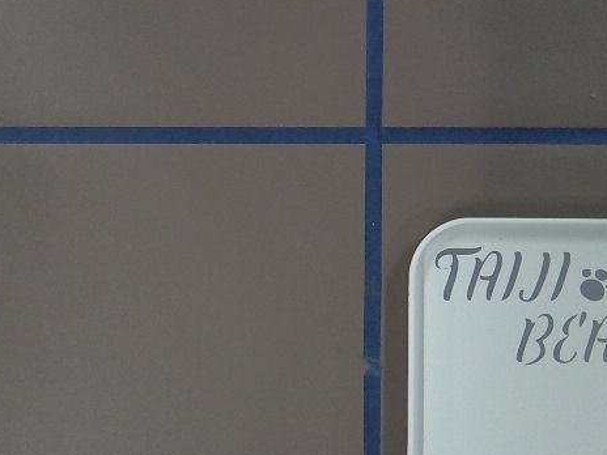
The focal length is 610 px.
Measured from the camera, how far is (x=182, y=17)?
1.181ft

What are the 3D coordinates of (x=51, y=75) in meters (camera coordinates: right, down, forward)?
(-0.150, -0.091, 0.358)

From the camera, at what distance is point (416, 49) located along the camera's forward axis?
362 mm

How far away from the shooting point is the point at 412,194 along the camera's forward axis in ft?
1.184

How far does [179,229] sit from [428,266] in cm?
14.8

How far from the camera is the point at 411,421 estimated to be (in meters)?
0.356

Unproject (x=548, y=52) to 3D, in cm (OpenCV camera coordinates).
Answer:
(14.2, -10.1, 36.3)

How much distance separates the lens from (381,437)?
0.358m

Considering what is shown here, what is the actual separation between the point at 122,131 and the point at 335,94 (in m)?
0.128

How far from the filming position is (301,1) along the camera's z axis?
36.1cm

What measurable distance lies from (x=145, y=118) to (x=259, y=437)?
0.201m

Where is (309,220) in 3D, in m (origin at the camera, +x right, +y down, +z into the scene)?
(0.003, -0.004, 0.360)

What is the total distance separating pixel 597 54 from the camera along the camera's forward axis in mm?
364

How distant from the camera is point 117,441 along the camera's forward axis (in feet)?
1.168

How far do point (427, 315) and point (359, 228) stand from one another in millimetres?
65

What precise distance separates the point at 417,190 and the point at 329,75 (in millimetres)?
85

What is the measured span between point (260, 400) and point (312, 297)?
69mm

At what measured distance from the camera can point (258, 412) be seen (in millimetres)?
358
